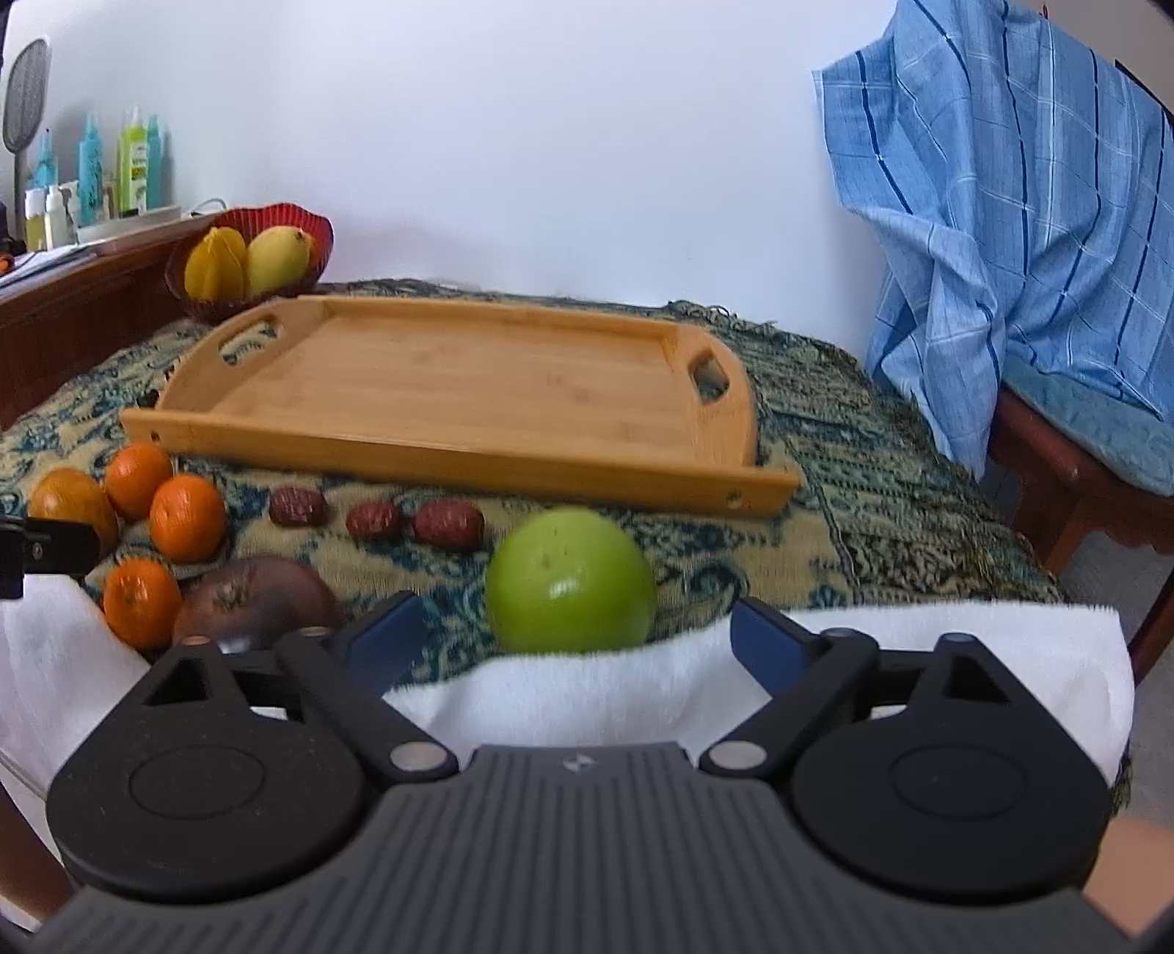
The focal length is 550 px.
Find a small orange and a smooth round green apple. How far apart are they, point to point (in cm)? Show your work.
Small orange: at (141, 593), depth ≈ 15.5 cm
Smooth round green apple: at (571, 580), depth ≈ 16.0 cm
Difference in the image plane ≈ 16.5 cm
Depth difference = 16.0 - 15.5 = 0.5 cm
Straight-line distance = √(difference in the image plane² + depth difference²) = √(16.5² + 0.5²) = 16.5 cm
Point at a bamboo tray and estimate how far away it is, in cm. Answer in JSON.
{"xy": [470, 390], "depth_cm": 33.7}
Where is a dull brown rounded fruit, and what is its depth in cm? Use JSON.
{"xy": [257, 595], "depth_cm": 14.5}
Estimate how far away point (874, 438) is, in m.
0.378
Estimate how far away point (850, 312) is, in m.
0.730
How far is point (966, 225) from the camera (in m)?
0.461
